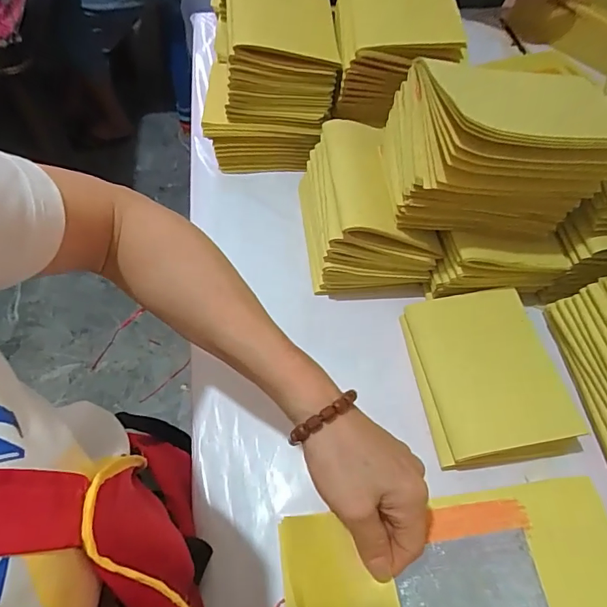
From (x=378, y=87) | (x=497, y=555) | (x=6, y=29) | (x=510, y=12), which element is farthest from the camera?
(x=6, y=29)

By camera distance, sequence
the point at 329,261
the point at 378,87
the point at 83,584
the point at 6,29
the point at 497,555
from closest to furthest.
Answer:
the point at 83,584 → the point at 497,555 → the point at 329,261 → the point at 378,87 → the point at 6,29

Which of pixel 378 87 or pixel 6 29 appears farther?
pixel 6 29

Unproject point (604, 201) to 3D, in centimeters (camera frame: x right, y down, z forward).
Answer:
(26.8, -9.1, 39.6)

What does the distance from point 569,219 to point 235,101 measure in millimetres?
378

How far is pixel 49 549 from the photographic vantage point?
0.150 m

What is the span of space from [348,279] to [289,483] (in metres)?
0.209

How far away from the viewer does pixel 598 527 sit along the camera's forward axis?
298mm

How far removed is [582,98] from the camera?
0.364 meters

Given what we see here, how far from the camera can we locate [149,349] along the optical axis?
1443 mm

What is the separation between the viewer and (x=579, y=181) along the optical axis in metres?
0.368

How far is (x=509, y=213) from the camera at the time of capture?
401 millimetres

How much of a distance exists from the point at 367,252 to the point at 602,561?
0.295 metres

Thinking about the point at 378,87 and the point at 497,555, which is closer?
the point at 497,555

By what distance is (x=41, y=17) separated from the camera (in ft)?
4.864

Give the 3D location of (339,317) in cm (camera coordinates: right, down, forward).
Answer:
(3.9, 1.5, 48.8)

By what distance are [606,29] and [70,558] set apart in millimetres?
949

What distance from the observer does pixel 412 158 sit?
0.394 metres

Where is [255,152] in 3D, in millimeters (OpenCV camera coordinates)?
(-61, -193, 567)

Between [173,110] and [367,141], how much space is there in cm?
168.6

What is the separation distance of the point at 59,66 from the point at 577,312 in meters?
1.907

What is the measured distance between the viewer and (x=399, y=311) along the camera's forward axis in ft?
1.571

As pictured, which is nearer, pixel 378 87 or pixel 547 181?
pixel 547 181
